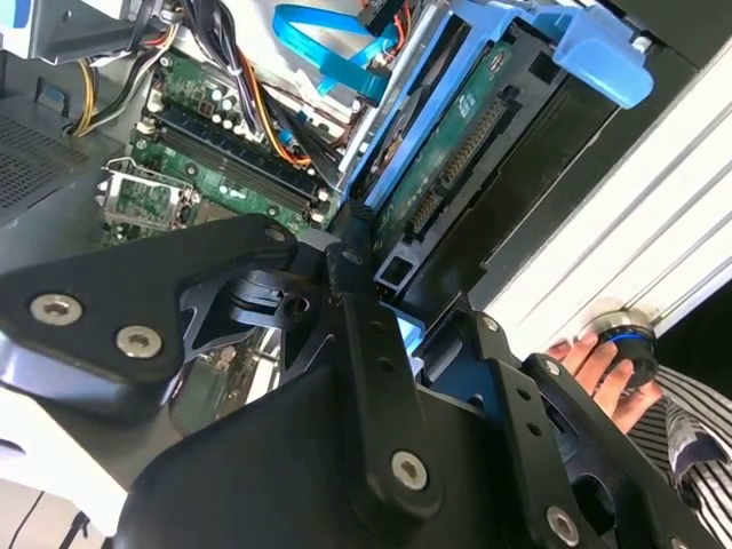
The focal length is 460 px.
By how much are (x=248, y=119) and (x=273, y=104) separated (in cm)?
2.2

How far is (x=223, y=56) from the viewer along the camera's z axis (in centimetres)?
28.1

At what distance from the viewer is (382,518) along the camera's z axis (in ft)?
0.20

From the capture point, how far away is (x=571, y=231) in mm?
415

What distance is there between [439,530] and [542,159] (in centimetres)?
9.3

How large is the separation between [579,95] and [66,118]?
40.3 cm

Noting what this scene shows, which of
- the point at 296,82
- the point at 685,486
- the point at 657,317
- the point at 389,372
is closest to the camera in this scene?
the point at 389,372

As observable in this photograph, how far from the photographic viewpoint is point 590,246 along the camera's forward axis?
422 mm

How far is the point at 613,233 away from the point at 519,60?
35.9 cm

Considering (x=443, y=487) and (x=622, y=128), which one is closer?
(x=443, y=487)

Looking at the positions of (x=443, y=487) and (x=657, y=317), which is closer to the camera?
(x=443, y=487)

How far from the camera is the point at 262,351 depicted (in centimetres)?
48.4

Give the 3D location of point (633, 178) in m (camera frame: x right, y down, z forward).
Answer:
(0.230, -0.079, 0.385)

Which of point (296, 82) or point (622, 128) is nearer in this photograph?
point (622, 128)

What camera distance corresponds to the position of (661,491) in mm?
92

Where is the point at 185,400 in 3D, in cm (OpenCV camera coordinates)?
(-15.8, 11.5, 40.0)

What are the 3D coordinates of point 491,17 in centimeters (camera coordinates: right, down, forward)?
(3.4, -6.8, 12.1)

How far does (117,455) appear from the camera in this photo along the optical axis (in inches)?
2.46

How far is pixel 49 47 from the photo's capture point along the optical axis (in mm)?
212

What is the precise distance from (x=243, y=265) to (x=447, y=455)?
5.7cm

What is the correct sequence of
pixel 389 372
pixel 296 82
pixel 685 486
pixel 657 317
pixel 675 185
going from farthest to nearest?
pixel 685 486 → pixel 657 317 → pixel 675 185 → pixel 296 82 → pixel 389 372

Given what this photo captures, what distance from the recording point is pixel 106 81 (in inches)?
13.85

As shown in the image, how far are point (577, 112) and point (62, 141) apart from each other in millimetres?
373
